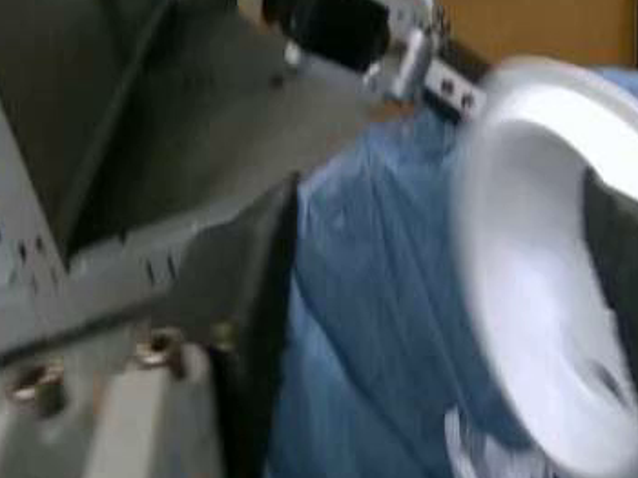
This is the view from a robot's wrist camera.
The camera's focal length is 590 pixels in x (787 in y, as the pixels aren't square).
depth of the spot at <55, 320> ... 81.7 centimetres
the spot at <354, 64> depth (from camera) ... 28.6 centimetres
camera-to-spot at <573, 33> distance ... 71.4 centimetres
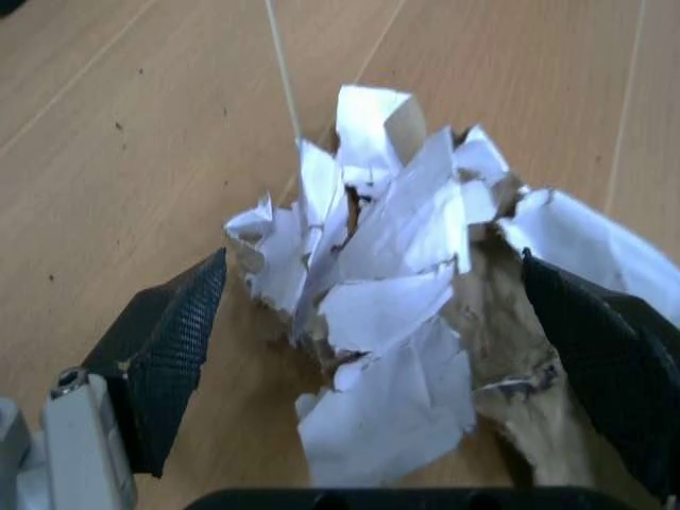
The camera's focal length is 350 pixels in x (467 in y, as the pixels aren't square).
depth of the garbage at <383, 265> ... 12.6 centimetres
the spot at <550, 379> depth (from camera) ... 13.3 centimetres
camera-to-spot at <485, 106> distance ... 20.0 centimetres
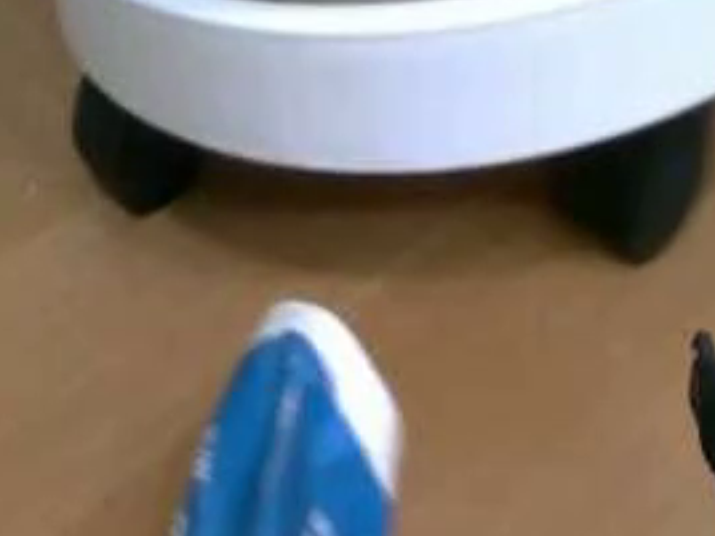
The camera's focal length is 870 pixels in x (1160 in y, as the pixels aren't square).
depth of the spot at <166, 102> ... 34.8 centimetres
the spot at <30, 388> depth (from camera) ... 36.4 centimetres
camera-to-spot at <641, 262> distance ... 37.4 centimetres
